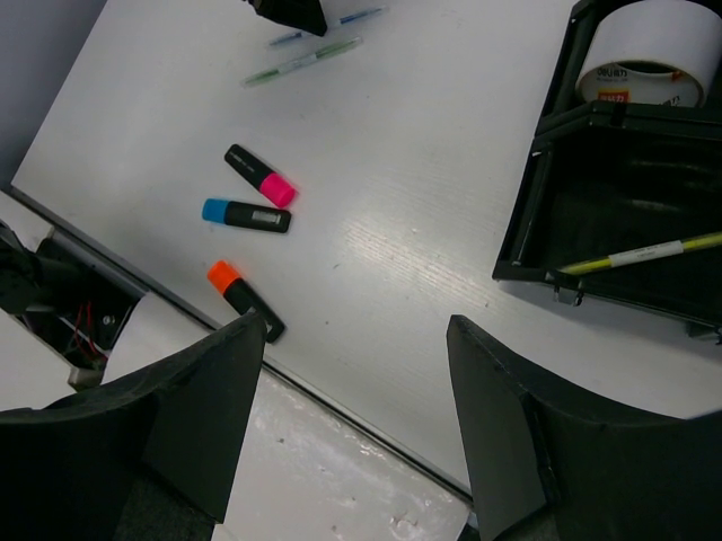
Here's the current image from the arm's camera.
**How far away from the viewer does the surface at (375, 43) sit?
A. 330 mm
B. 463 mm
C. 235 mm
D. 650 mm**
B

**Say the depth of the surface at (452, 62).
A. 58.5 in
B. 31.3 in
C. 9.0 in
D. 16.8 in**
D

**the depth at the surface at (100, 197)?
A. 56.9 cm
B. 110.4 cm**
A

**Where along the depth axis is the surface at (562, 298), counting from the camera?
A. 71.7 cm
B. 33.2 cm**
B

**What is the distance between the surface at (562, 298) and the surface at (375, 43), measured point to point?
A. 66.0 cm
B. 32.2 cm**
B

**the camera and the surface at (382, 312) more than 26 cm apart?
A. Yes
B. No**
A

